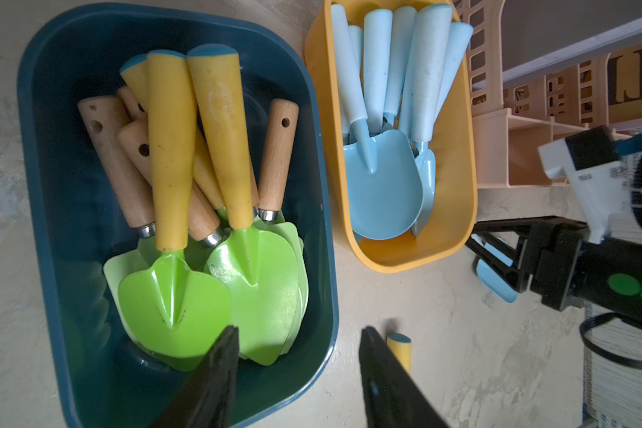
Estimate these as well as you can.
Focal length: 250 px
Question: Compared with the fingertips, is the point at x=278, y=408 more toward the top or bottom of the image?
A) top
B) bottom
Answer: B) bottom

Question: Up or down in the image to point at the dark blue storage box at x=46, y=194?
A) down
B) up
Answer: B) up

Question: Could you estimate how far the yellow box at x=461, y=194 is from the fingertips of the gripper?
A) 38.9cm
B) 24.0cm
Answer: B) 24.0cm

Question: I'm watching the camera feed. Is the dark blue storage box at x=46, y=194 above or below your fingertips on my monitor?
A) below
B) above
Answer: B) above

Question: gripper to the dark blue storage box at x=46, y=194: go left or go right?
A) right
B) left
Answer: B) left

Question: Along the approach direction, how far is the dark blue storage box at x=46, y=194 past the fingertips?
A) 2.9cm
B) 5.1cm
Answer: B) 5.1cm

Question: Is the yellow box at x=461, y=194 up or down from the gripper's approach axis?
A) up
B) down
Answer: B) down

